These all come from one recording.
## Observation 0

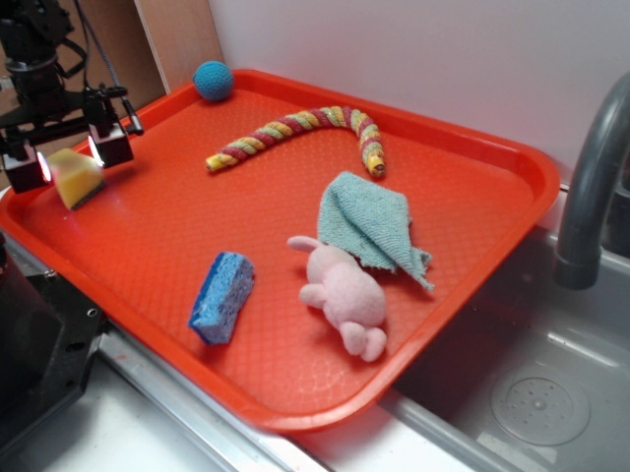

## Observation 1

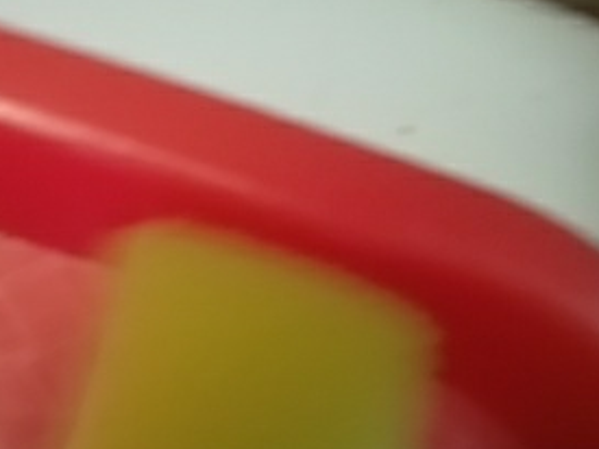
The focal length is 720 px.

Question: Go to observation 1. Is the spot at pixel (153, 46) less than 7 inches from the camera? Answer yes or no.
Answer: Yes.

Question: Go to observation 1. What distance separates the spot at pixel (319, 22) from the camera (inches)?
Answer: Depth: 4.3 inches.

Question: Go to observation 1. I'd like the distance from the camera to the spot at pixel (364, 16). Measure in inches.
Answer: The depth is 4.4 inches.

